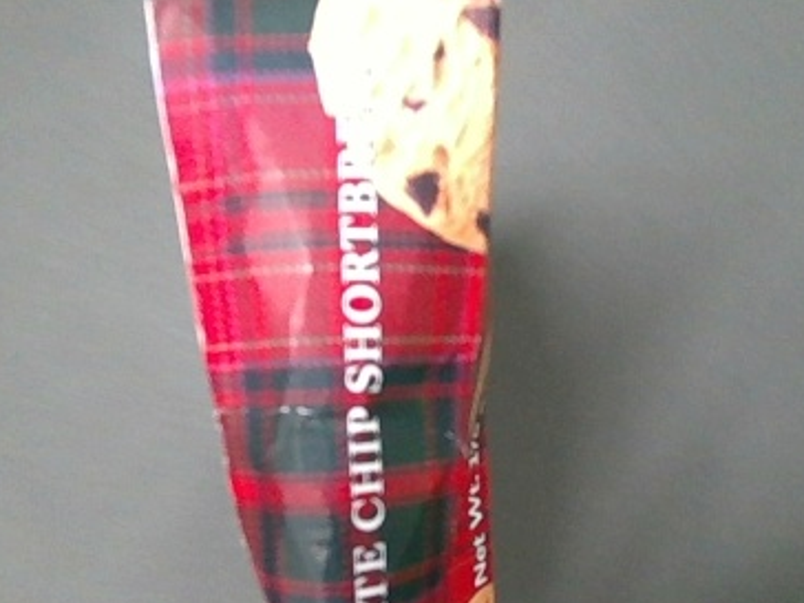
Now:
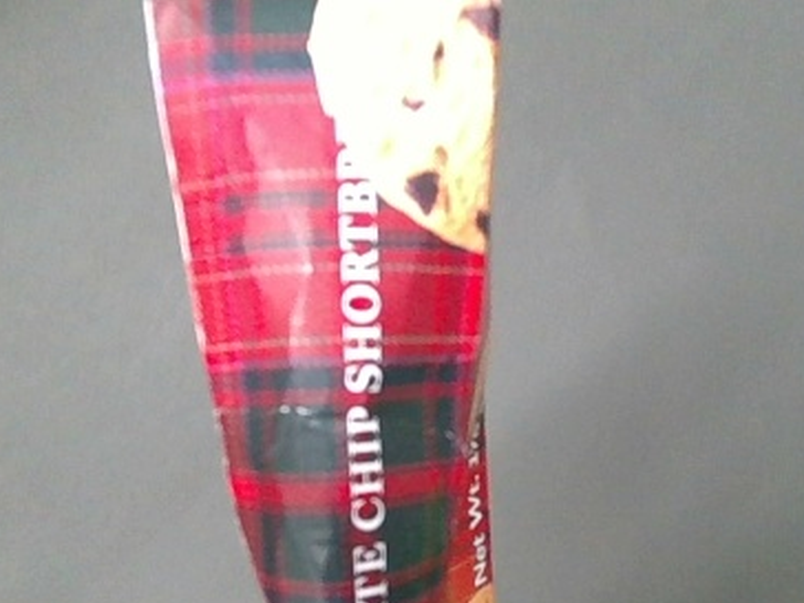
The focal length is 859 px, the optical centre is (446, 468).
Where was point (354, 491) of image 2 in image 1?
moved
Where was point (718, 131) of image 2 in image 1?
out of view
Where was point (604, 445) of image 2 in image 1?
[685, 147]
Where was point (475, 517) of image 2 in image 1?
moved
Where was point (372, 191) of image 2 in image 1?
moved
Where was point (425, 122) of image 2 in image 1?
moved
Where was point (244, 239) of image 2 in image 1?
moved
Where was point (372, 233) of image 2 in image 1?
moved
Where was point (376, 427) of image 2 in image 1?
moved
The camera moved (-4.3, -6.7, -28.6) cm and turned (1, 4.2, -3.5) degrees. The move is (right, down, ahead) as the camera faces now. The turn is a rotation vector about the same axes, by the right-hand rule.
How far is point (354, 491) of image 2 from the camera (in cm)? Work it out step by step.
Same point in image 1: it moved, so can't triangulate
Estimated depth ≈ 9.4 cm
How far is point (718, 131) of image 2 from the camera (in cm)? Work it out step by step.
Same point in image 1: out of view, so can't triangulate
Estimated depth ≈ 50.5 cm
